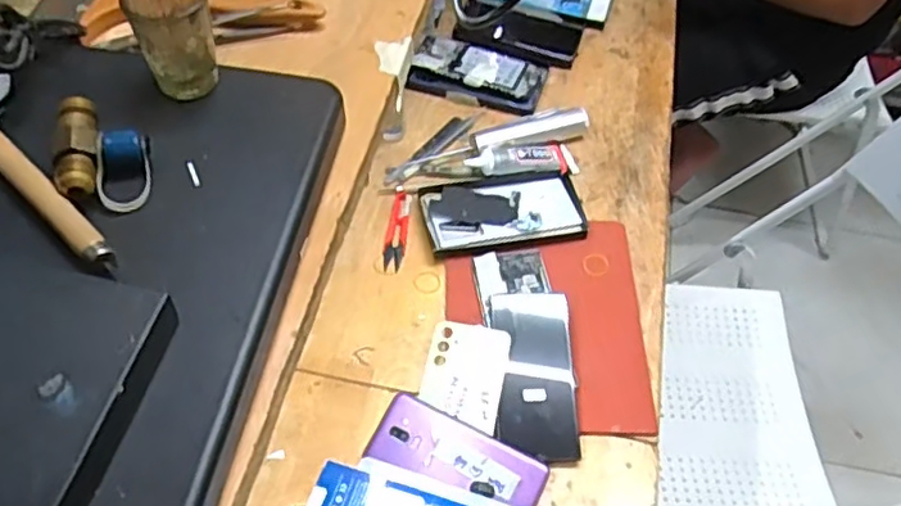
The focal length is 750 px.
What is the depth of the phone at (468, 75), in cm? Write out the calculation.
Opposite edges: (412, 58), (541, 91)
Physical span parallel to the image plane ≈ 17.2 cm
Span in the image = √((541 - 412)² + (91 - 58)²) = 133 px
Depth = focal length · physical span / span in the image = 750 · 17.2 / 133 = 97.0 cm
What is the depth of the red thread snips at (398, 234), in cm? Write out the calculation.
Opposite edges: (399, 187), (386, 271)
Physical span parallel to the image plane ≈ 9.5 cm
Span in the image = √((399 - 386)² + (271 - 187)²) = 85 px
Depth = focal length · physical span / span in the image = 750 · 9.5 / 85 = 83.8 cm
